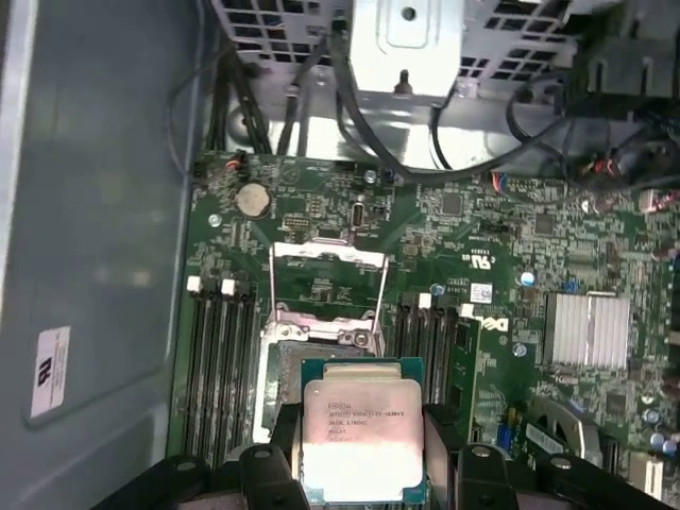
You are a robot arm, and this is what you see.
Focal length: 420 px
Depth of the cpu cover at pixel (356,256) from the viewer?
26.1 centimeters
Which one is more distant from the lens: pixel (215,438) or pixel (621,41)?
Pixel (215,438)
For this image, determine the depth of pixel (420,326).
25.5 centimeters
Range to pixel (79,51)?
14.9 centimeters
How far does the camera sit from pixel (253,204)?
25.8 centimeters
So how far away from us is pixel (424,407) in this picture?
15.3 centimeters
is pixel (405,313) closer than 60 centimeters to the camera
Yes
